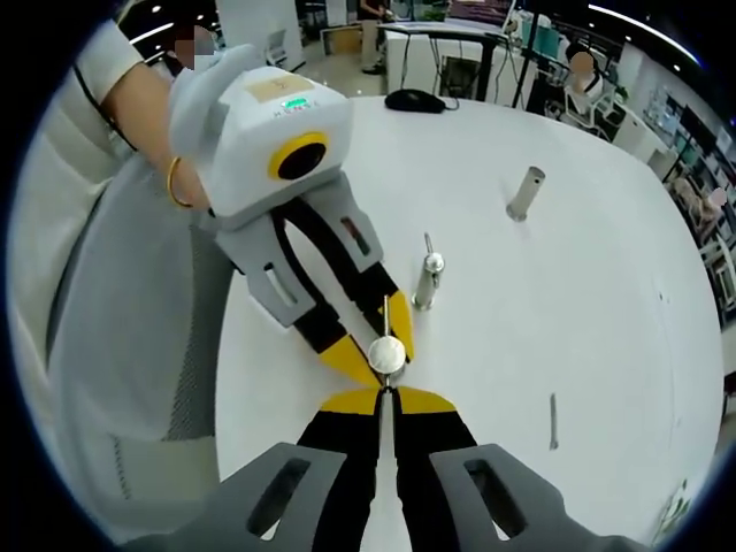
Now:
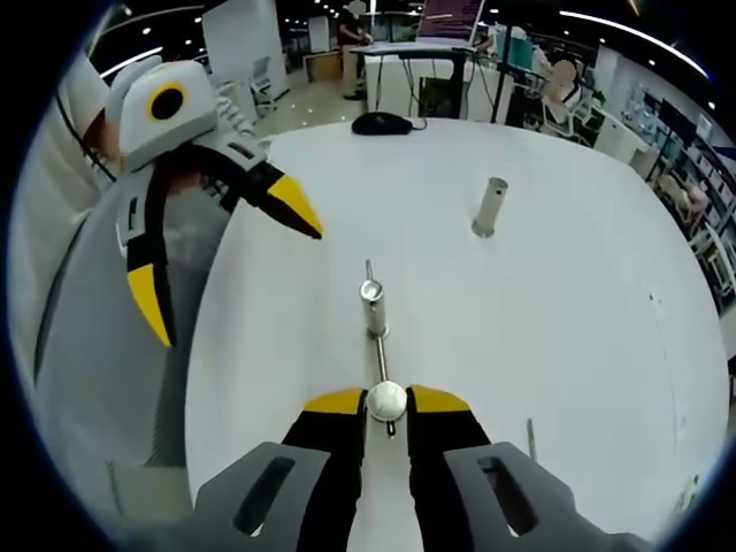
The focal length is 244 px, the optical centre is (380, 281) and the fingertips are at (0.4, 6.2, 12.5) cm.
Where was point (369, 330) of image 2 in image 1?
[416, 300]
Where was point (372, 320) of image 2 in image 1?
[423, 291]
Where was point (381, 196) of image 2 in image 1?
[420, 172]
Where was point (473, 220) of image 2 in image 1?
[507, 204]
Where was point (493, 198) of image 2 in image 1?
[531, 186]
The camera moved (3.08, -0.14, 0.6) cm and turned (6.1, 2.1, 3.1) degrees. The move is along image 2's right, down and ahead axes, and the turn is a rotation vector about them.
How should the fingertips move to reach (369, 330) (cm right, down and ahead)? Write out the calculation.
In image 1: (416, 300)
Lens distortion: small
Corrected for the turn = (416, 300) rotated by (-6.1, -2.1, -3.1) degrees = (409, 325)
Disparity in x = 409 − 369 = 40 px
Pixels from centre = 409 − 380 = 29 px
Depth = (focal length × move right − pixels from centre × move ahead) / disparity = (244 × 3.08 − 29 × 0.6) / 40 = (751.52 − 17.4) / 40 = 734.12 / 40 = 18.4 cm
Right of the camera = (x − centre x) × depth / focal length = (369 − 380) × 18.4 / 244 = -0.8 cm
Down from the camera = (y − centre y) × depth / focal length = (330 − 281) × 18.4 / 244 = 3.7 cm
Offset = (right, down, depth) − fingertips = (-0.8, 3.7, 18.4) − (0.4, 6.2, 12.5) = (-1.2, -2.5, 5.9) cm
Between the fingers? no
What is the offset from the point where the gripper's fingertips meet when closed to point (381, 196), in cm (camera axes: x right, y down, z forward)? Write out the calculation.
In image 1: (420, 172)
Lens distortion: too large to triangulate
Depth ≈ 28.2 cm
Right of the camera ≈ 0.1 cm
Down from the camera ≈ -10.3 cm
Offset = (right, down, depth) − fingertips = (0.1, -10.3, 28.2) − (0.4, 6.2, 12.5) = (-0.3, -16.5, 15.7) cm
Between the fingers? no
